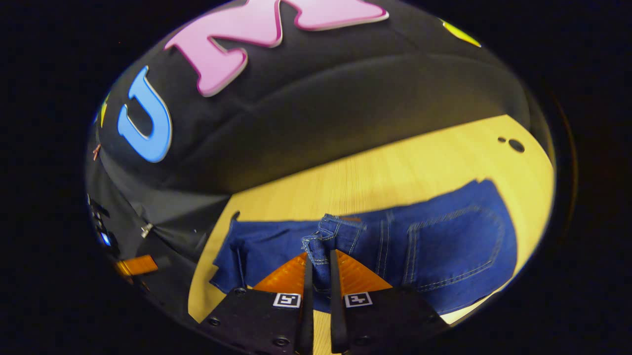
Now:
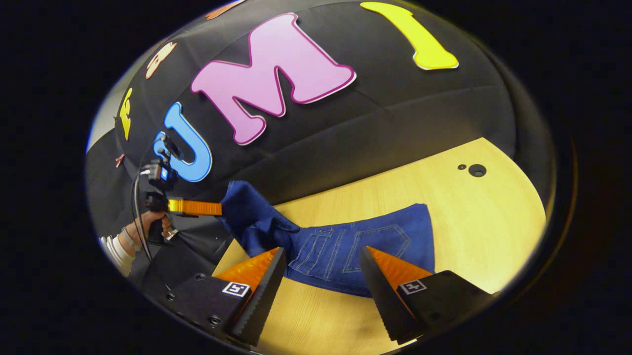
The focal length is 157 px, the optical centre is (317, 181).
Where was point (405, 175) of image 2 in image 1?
[437, 144]
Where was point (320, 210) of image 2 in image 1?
[325, 190]
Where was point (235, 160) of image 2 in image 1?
[200, 121]
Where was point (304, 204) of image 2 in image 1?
[299, 183]
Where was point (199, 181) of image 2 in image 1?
[161, 160]
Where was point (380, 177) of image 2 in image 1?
[405, 147]
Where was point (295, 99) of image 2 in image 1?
[300, 24]
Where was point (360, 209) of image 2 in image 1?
[388, 189]
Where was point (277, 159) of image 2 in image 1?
[260, 113]
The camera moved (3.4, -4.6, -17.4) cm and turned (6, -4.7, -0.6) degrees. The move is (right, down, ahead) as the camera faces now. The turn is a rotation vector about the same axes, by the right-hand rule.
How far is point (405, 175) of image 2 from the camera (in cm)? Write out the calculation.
Same point in image 1: (437, 144)
Lens distortion: too large to triangulate
Depth by eye: about 44.8 cm
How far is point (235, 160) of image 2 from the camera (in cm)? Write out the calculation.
Same point in image 1: (200, 121)
Lens distortion: too large to triangulate
Depth by eye: about 46.8 cm
